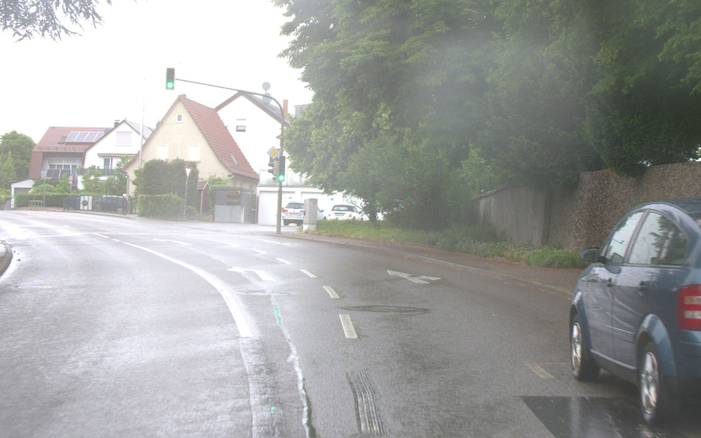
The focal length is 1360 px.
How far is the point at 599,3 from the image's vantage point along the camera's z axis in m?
26.7

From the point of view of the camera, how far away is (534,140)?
1318 inches

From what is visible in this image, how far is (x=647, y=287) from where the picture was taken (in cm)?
915

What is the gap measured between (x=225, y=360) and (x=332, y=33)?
29.3 meters

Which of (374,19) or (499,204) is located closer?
(374,19)

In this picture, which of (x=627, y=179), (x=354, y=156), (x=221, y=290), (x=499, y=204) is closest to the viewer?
(x=221, y=290)

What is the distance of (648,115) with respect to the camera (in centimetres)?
2605

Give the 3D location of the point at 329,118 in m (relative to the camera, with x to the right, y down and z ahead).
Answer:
(-0.97, -4.58, 62.04)

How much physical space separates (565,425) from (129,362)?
4.77 metres

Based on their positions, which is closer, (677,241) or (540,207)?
(677,241)

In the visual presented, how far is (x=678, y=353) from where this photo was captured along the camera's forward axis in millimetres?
8756

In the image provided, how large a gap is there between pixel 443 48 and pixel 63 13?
34.6ft

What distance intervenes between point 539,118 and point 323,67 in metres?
8.39

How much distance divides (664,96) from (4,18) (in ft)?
50.1

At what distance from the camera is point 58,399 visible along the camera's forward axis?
33.4ft

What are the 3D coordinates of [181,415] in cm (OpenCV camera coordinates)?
(-118, 136, 945)

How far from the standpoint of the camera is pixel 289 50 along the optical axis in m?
42.1

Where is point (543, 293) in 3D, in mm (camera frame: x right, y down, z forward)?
(3168, 1211, 22235)

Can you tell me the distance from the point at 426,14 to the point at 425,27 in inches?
27.4

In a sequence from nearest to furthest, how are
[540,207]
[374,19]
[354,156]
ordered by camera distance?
[374,19]
[540,207]
[354,156]

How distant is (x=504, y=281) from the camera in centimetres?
2572

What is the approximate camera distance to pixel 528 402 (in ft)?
33.6

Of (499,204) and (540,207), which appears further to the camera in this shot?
(499,204)
